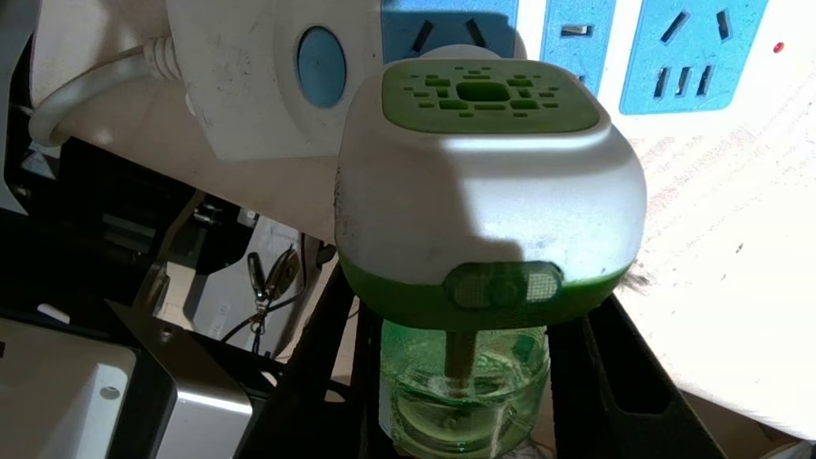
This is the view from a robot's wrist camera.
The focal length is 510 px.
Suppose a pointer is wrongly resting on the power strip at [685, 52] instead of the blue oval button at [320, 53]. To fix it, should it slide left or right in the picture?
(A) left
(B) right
A
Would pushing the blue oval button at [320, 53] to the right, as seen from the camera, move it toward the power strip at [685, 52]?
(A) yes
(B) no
A
